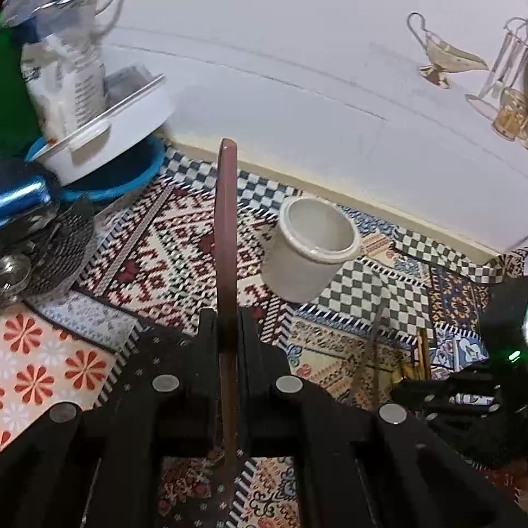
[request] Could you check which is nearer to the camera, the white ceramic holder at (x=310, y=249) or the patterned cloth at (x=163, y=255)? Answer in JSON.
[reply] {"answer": "white ceramic holder"}
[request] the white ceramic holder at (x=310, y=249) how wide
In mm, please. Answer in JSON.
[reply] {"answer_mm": 80}
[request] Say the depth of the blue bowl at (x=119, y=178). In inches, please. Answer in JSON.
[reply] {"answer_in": 15.4}
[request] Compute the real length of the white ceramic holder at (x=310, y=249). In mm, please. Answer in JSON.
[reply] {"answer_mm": 120}
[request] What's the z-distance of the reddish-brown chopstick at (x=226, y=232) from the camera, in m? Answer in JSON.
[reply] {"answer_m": 0.106}
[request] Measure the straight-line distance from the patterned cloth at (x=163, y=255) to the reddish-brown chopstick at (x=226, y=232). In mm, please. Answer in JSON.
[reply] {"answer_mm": 293}
